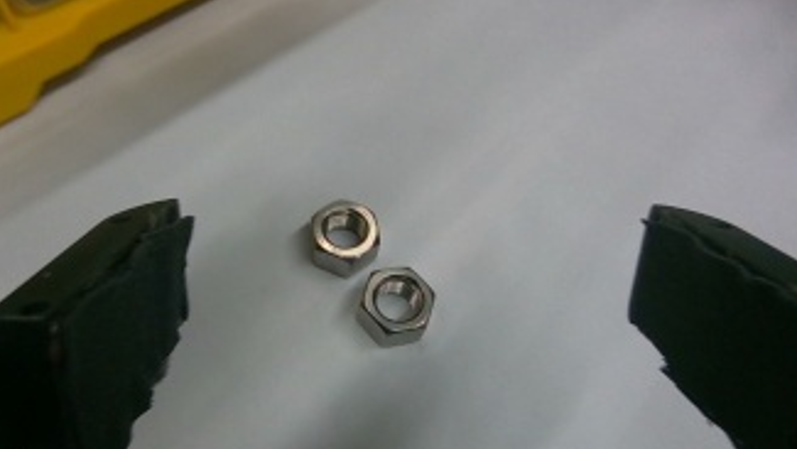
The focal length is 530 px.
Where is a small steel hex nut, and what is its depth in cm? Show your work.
Pixel: (393, 280)
Edge pixels: (384, 345), (408, 268)
Span in the image = √((408 - 384)² + (345 - 268)²) = 81 px
Actual span ≈ 2.5 cm
Distance = focal length · actual span / span in the image = 530 · 2.5 / 81 = 16.4 cm
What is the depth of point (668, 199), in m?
0.206
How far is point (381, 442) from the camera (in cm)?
14.9
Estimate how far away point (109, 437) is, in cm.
6.9
